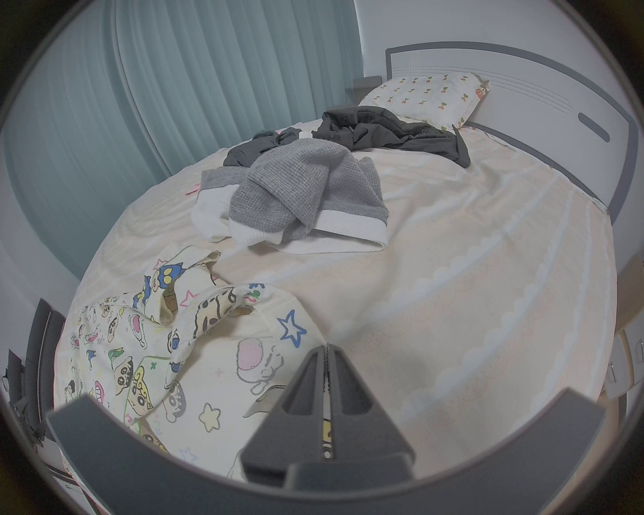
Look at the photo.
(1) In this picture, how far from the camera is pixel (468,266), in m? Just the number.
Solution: 0.149
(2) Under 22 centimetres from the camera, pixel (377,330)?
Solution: yes
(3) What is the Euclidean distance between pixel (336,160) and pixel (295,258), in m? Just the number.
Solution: 0.118
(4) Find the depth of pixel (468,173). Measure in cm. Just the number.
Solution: 25.3
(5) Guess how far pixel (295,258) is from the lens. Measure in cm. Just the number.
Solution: 18.7
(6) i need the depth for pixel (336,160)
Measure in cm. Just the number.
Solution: 17.7
